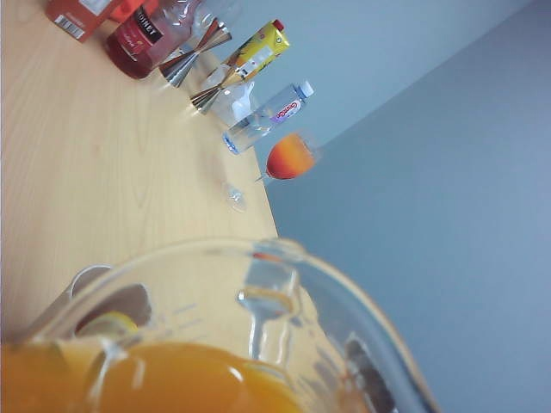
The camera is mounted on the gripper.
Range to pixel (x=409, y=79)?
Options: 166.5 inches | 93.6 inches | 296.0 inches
93.6 inches
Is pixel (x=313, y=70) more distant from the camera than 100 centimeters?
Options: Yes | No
Yes
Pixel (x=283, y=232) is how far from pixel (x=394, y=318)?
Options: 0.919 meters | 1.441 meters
0.919 meters
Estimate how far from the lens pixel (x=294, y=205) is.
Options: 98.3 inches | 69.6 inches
98.3 inches
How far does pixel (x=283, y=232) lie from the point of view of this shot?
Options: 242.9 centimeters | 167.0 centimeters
242.9 centimeters
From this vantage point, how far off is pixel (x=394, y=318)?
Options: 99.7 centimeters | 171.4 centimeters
171.4 centimeters
